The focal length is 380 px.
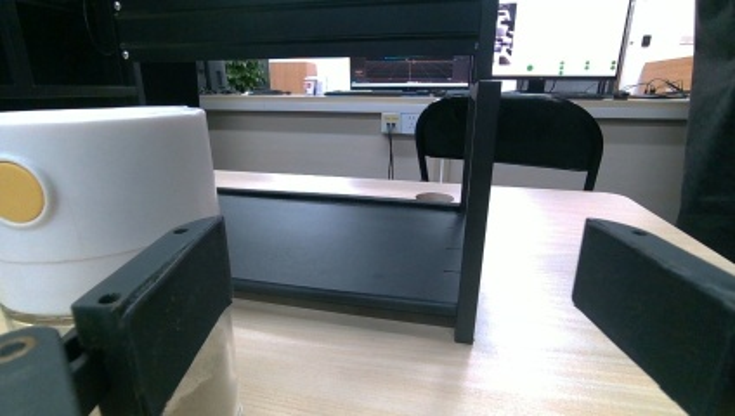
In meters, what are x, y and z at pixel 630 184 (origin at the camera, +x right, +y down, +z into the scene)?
(1.045, -0.093, 1.489)

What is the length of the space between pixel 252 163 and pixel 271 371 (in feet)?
5.783

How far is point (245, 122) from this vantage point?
1789mm

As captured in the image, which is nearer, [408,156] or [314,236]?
[314,236]

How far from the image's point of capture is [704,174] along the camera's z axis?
110.2 cm

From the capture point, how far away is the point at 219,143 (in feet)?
6.092

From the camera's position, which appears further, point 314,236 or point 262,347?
point 314,236

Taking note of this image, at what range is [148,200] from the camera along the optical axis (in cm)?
9.9

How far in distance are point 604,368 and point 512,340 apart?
0.046 metres

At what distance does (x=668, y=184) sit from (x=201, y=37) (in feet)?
5.648

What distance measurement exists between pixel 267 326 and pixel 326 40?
0.263 meters

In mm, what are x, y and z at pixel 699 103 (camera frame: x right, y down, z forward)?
(1018, -321, 1148)

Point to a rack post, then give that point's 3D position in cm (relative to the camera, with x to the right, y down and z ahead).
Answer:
(475, 208), at (5.2, 0.0, 18.2)

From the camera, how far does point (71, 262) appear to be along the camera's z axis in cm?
9.3

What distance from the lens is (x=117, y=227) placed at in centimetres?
9.5

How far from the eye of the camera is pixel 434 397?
0.175 metres

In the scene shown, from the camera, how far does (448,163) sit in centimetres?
159.7

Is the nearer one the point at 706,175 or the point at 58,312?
the point at 58,312
